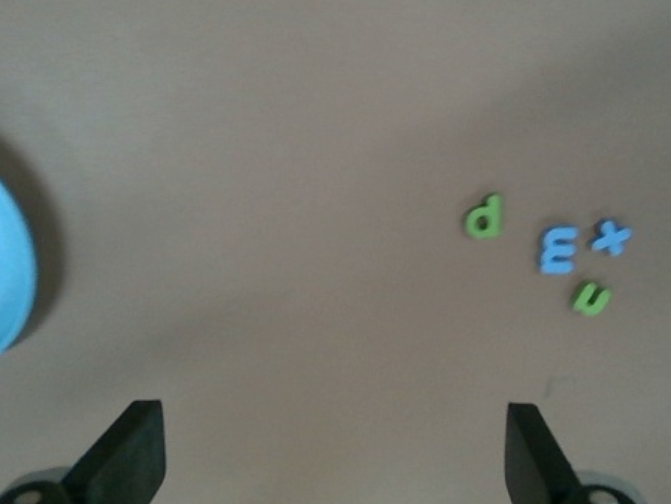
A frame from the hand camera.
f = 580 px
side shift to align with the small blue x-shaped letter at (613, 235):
19.6 cm to the right.
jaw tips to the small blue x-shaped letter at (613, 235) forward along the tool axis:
28.2 cm.
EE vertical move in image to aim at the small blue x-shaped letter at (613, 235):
Up.
